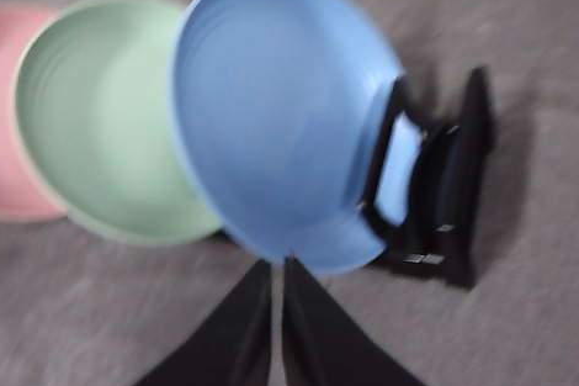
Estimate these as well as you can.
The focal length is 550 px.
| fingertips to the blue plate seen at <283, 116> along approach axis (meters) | 0.252 |
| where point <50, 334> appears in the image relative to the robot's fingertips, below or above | below |
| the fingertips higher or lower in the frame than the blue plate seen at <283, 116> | lower |
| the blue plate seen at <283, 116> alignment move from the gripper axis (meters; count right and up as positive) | [0.006, -0.046] |
